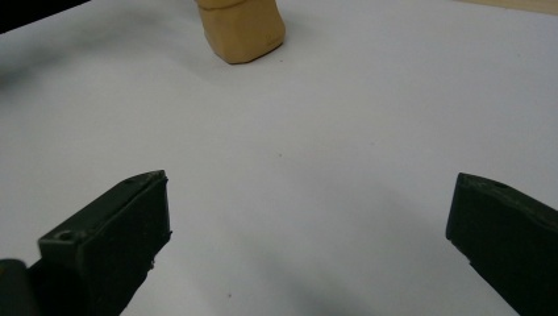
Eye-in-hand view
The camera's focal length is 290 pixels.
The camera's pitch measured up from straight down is 41 degrees.
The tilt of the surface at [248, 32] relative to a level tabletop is 88 degrees.
